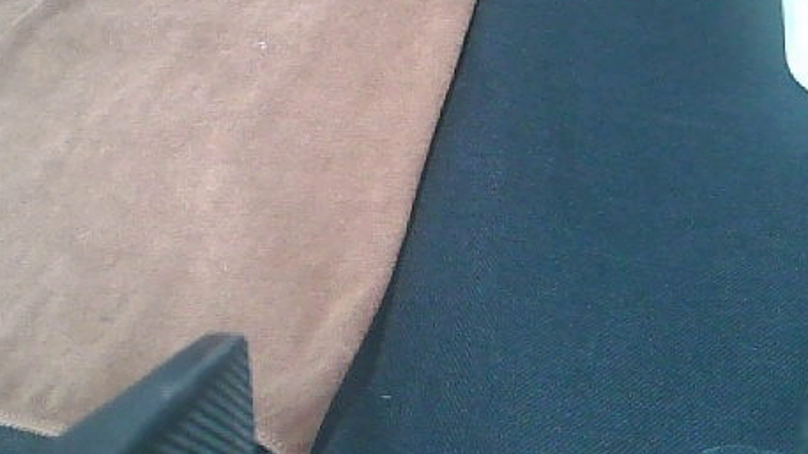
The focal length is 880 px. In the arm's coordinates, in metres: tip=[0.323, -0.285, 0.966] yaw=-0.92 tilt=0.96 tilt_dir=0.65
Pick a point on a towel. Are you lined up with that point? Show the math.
Towel: at (211, 113)
Going straight down, the gripper lands: below the picture
Gap right in the picture ≈ -0.158 m
Gap up in the picture ≈ 0.248 m
Picture right, in the arm's axes = (cos(yaw), sin(yaw)) = (cos(-0.92), sin(-0.92)) = (0.606, -0.796)
Picture up, in the arm's axes = (-sin(yaw), cos(yaw)) = (0.796, 0.606)
Move = gap right × picture right + gap up × picture up = -0.158 × (0.606, -0.796) + 0.248 × (0.796, 0.606) = (0.102, 0.276) m
Target = tip + move = (0.323, -0.285) + (0.102, 0.276) = (0.425, -0.009) m
Distance to move = √(0.102² + 0.276²) = 0.294 m
Lined up (within 0.02 m)? 0.294 ≥ 0.02, so no
